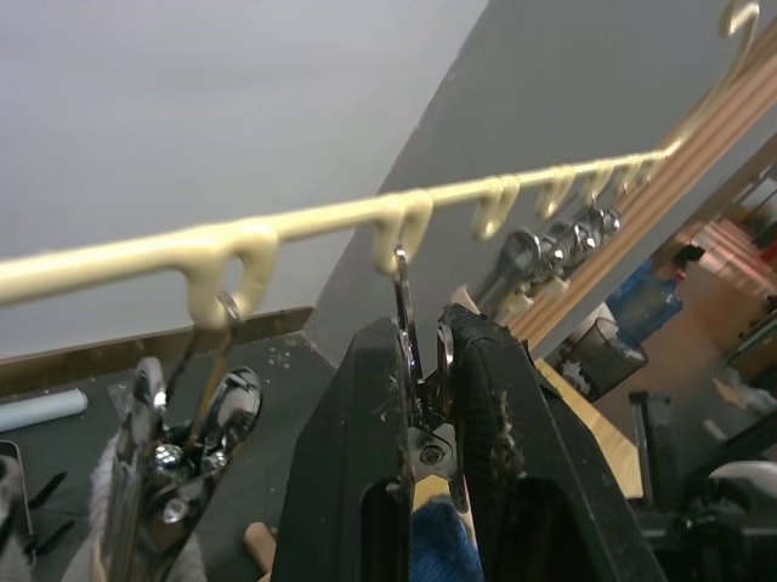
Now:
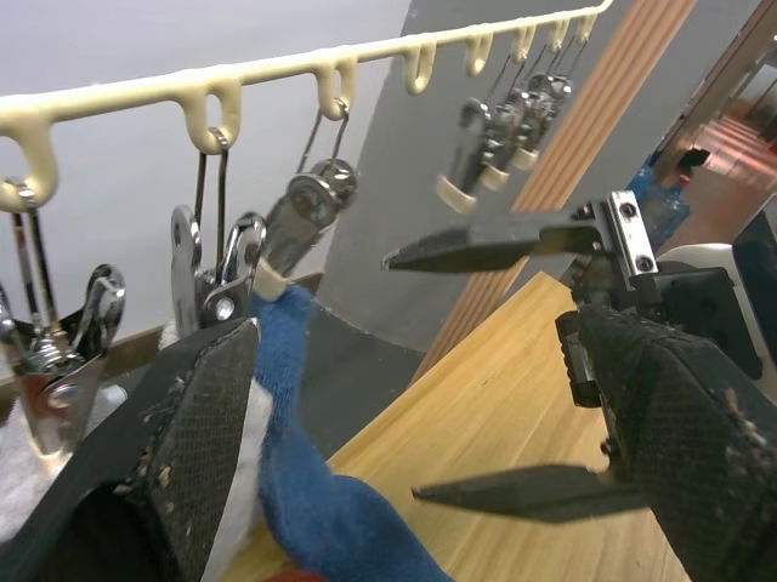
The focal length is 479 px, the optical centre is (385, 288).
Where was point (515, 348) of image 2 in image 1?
hidden
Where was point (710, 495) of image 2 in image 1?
on the gripper
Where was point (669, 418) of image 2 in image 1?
on the gripper
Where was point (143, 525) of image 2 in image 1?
on the gripper
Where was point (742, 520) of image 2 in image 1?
on the gripper
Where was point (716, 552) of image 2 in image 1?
on the gripper
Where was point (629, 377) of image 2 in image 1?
on the gripper
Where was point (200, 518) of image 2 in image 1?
on the gripper
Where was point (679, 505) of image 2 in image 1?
on the gripper
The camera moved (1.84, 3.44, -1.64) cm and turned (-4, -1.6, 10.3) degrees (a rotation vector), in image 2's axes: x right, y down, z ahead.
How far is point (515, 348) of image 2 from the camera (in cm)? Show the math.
Same point in image 1: hidden, so can't triangulate
Depth by eye: about 47.2 cm
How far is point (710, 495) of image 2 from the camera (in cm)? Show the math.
Same point in image 1: it moves with the camera, so can't triangulate
Depth by eye: about 6.5 cm
